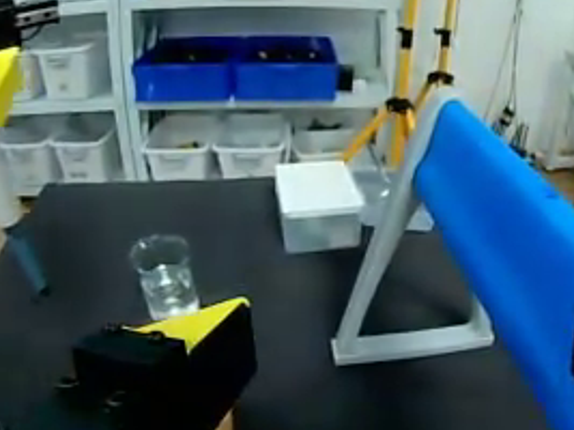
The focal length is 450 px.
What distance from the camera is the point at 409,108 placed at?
1.71m

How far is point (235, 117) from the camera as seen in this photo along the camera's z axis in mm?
2190

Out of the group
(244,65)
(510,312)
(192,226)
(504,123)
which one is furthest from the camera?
(504,123)

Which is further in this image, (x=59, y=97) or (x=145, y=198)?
(x=59, y=97)

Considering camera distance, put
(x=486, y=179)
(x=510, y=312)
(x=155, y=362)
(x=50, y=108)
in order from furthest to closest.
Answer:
1. (x=50, y=108)
2. (x=486, y=179)
3. (x=510, y=312)
4. (x=155, y=362)

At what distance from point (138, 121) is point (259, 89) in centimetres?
57.1

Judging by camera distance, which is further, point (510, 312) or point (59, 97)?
point (59, 97)

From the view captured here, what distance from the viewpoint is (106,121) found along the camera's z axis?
2.15 m

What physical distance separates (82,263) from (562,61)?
2.73 metres

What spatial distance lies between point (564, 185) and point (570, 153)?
40.4cm

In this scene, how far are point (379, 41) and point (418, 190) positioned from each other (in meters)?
2.03

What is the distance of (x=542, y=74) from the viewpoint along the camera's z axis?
2293 millimetres

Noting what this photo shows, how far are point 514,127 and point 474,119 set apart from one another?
2.54 meters

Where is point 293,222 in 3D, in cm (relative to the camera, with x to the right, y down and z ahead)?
(0.8, 0.9, 56.9)

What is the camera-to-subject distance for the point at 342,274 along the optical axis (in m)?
0.55

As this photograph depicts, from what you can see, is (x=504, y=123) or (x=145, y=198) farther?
(x=504, y=123)

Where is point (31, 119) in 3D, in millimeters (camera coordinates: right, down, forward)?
(-1418, -430, 2138)

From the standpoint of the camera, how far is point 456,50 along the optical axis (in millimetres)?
2222

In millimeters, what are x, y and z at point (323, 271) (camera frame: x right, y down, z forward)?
(43, 70, 557)

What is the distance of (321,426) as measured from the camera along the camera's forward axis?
1.227 ft

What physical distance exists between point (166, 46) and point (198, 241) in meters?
1.75

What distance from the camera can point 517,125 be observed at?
8.019 ft

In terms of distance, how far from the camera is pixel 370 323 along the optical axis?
0.48 m
